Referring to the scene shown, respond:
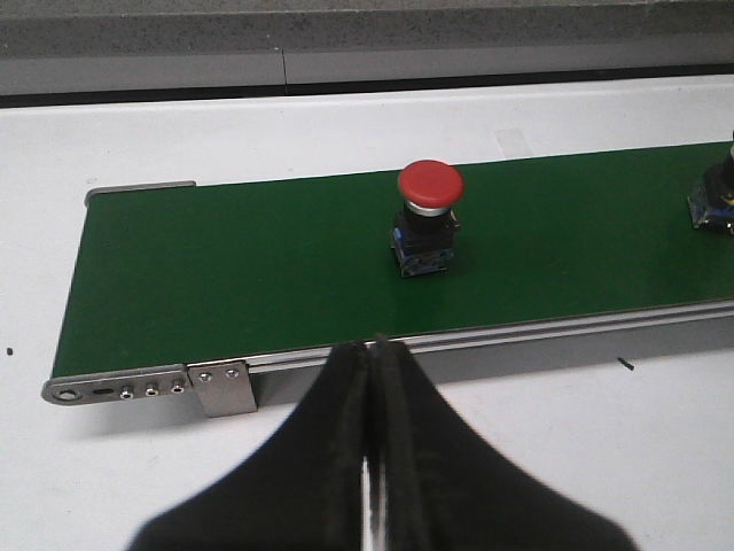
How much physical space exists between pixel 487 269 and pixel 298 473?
322 millimetres

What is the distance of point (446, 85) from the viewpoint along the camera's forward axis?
0.63 m

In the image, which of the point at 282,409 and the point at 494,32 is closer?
the point at 282,409

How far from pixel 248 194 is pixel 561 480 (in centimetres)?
28.8

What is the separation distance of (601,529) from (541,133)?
0.56 m

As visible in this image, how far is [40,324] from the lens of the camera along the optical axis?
41.9 cm

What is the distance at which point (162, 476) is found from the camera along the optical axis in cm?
35.4

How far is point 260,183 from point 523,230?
19.7 cm

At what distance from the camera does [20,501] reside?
34.1cm

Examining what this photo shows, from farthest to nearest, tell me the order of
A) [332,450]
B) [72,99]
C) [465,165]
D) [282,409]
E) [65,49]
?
[72,99] → [65,49] → [465,165] → [282,409] → [332,450]

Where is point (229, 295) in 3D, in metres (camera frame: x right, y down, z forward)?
(-0.088, 0.029, 0.359)

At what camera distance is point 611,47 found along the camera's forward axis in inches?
24.36

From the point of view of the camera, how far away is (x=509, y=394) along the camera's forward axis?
39.7cm

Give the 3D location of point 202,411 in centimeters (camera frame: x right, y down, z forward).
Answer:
(-11.2, 10.9, 38.1)

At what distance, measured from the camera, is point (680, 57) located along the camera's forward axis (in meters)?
0.64

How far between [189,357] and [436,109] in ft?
1.26

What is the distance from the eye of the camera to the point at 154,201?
1.342 feet

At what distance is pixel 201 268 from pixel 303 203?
87 millimetres

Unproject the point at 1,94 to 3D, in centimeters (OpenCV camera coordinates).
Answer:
(-36.9, -15.7, 57.1)

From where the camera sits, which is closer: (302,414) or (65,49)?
(302,414)

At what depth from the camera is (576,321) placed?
0.36 metres

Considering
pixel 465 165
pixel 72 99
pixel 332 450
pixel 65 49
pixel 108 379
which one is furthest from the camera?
pixel 72 99

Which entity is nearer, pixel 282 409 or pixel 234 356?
pixel 234 356
